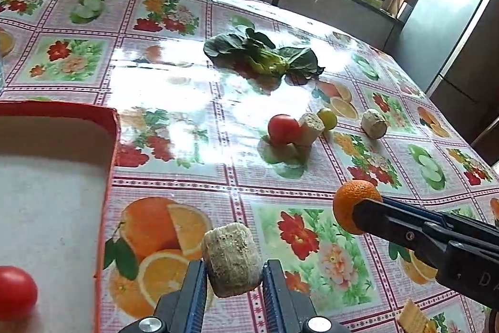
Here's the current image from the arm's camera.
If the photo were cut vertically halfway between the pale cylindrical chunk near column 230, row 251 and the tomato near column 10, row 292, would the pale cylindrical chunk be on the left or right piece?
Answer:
Right
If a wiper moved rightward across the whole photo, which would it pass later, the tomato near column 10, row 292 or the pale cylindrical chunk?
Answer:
The pale cylindrical chunk
